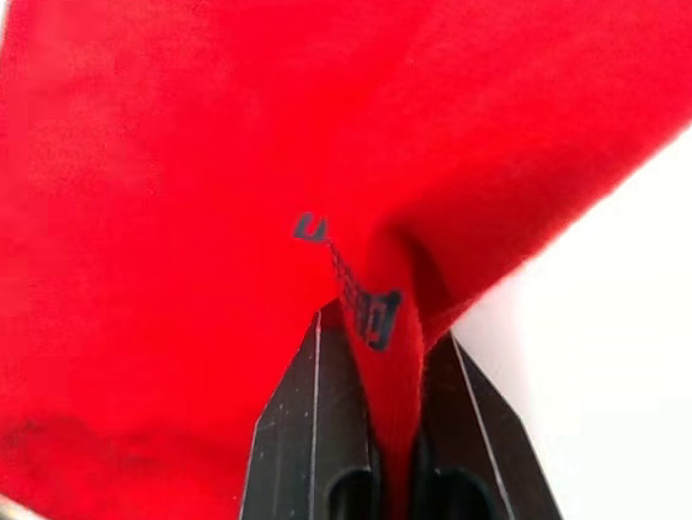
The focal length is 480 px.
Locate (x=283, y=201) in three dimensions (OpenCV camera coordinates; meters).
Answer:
(-0.014, -0.013, 0.108)

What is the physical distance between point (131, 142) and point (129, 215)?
0.80 inches

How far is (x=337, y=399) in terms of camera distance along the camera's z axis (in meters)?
0.06

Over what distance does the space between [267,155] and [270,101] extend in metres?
0.01

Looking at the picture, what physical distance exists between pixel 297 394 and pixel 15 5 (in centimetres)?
15.7

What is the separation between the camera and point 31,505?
0.13m

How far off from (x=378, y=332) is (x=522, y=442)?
0.02 metres

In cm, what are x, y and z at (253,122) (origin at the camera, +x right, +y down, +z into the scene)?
(-2.3, -3.3, 11.7)

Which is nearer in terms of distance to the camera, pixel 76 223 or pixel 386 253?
pixel 386 253

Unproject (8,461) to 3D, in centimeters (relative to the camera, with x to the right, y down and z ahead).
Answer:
(-9.4, 5.6, 13.2)

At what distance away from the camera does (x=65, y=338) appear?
0.434ft

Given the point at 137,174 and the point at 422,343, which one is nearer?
the point at 422,343

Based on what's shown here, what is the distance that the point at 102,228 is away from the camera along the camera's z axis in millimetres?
131

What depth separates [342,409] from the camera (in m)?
0.06

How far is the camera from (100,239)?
131 mm

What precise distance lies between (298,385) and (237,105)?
0.08m

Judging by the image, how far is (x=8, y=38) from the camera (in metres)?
0.14

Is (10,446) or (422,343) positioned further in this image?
(10,446)

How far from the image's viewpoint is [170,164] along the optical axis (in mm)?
124

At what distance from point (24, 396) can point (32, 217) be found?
5.2 centimetres

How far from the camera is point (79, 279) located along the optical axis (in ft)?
0.43
